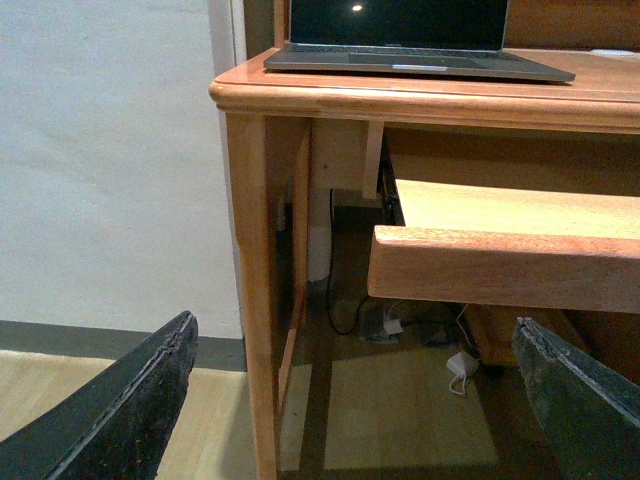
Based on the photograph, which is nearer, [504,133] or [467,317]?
[504,133]

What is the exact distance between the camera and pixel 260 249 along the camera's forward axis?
0.431m

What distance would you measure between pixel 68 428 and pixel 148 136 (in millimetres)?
691

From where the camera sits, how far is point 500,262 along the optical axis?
24.9cm

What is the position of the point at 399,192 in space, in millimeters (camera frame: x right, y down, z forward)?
(69, -46, 347)

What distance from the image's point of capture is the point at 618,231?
30.2 cm

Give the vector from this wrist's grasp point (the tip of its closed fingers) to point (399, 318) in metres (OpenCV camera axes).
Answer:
(0.217, 0.185, 1.030)

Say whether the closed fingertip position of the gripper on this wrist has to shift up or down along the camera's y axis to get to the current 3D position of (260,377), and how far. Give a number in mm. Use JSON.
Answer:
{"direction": "down", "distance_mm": 159}

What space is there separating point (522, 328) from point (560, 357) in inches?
0.61

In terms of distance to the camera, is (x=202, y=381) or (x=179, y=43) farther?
(x=202, y=381)

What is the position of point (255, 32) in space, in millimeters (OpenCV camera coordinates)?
(-108, -360, 669)

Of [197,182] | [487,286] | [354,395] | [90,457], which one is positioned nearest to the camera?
[90,457]

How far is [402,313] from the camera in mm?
1141

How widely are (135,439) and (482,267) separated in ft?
0.740

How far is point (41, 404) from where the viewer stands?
882 millimetres

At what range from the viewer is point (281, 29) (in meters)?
0.555

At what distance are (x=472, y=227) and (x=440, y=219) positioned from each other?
0.079 feet

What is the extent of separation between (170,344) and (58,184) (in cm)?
79.7

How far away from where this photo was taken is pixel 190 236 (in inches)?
30.43

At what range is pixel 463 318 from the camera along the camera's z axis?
111.8 centimetres

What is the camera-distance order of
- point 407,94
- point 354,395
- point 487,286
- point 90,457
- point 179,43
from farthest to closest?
1. point 354,395
2. point 179,43
3. point 407,94
4. point 487,286
5. point 90,457

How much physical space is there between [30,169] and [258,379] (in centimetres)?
57.0

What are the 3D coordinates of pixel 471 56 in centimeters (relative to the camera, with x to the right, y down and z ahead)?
(18.0, -22.4, 47.0)

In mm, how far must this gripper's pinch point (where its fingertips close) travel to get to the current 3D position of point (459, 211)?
246

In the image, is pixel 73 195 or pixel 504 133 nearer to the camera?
pixel 504 133

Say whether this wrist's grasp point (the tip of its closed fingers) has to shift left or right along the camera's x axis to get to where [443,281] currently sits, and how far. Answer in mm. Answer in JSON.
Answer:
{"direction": "right", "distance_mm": 72}

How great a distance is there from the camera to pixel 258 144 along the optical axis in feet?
1.201
